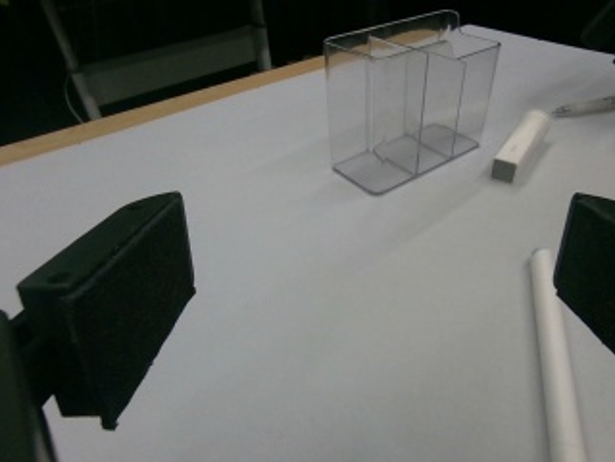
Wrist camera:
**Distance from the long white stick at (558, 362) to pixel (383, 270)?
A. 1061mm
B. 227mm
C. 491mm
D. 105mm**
D.

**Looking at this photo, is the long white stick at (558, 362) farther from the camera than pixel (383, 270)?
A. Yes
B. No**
B.

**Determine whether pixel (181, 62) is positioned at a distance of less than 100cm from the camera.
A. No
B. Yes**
A.

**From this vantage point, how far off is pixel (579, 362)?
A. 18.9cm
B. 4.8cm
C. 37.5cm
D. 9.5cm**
A.

